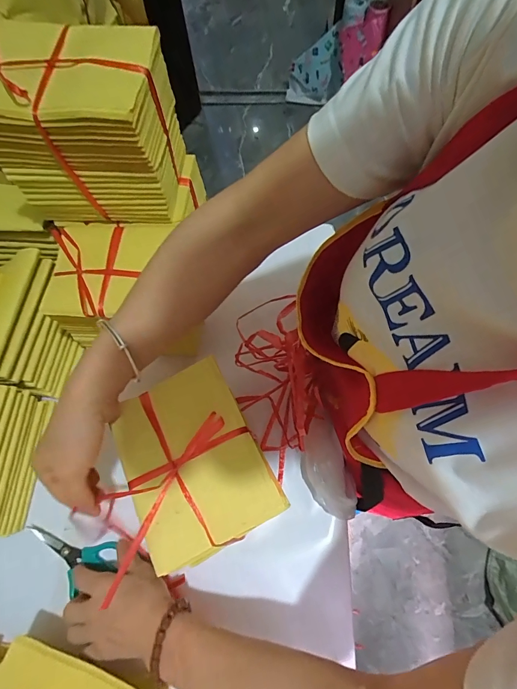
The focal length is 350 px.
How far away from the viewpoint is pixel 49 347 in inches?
17.85

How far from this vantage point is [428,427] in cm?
18.7

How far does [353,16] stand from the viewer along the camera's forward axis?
1731 mm

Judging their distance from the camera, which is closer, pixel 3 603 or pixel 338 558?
pixel 338 558

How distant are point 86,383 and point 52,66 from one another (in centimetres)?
28.3

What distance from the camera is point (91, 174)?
364 mm

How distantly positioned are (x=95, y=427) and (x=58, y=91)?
0.950 feet

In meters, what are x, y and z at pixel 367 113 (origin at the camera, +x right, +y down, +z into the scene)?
(0.064, -0.135, 0.210)

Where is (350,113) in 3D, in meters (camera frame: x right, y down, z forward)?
(0.056, -0.138, 0.216)

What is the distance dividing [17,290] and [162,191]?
24.3cm

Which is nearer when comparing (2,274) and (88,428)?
(88,428)

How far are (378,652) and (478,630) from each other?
0.327 meters

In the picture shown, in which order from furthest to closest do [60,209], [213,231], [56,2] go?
[56,2] → [60,209] → [213,231]

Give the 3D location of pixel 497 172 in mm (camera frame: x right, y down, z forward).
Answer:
(111, -79, 163)

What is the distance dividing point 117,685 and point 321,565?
0.225 meters

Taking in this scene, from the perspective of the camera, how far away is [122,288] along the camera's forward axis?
391mm

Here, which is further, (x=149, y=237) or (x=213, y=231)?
(x=149, y=237)

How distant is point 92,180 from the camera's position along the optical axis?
37.1cm

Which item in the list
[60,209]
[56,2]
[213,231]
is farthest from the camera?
[56,2]

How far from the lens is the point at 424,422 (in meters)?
0.189

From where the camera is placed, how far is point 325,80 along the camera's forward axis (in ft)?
6.715

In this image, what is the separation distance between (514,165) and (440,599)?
1382 mm

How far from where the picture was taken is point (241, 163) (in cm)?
195.3
